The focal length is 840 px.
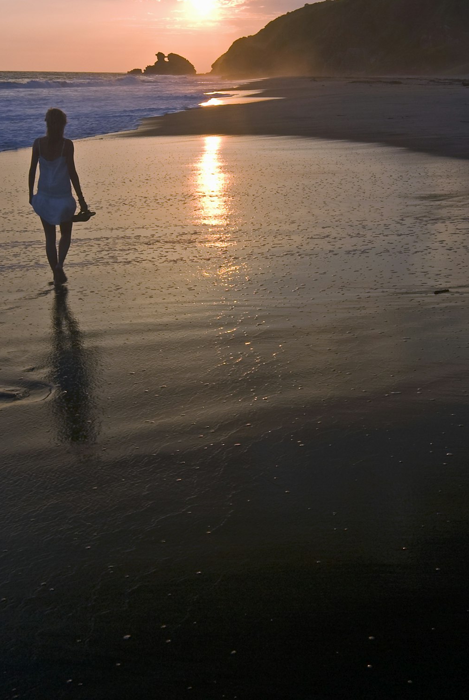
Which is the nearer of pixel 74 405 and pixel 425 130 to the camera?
pixel 74 405

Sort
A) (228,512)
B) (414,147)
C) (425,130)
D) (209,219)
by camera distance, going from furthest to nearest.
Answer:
(425,130) > (414,147) > (209,219) > (228,512)

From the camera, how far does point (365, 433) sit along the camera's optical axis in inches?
162

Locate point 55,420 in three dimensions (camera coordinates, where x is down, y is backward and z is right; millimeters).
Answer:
(356, -4368, -921)

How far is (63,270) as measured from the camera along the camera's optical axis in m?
7.19

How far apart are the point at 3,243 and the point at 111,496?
5609 mm

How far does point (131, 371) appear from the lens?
503 cm

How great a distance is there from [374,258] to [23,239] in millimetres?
3742

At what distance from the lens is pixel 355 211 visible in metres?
9.70

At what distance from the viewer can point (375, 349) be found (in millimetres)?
5234

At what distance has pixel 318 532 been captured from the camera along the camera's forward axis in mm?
3306

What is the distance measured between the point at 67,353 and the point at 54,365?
0.23 metres

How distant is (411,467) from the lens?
3.78 meters

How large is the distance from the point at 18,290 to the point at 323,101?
27271 millimetres

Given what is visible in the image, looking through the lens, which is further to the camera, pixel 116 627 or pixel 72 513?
pixel 72 513

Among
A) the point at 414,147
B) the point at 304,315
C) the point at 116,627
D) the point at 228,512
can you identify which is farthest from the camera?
the point at 414,147

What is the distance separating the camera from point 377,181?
39.3 feet

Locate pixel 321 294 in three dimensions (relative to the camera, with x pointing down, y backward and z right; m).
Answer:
(-0.43, -6.43, 0.66)

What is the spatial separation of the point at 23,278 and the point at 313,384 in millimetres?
3405

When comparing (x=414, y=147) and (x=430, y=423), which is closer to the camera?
(x=430, y=423)

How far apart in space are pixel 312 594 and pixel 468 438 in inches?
56.5

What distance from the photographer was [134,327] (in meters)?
5.84

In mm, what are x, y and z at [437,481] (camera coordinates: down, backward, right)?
(543, -3661, 849)
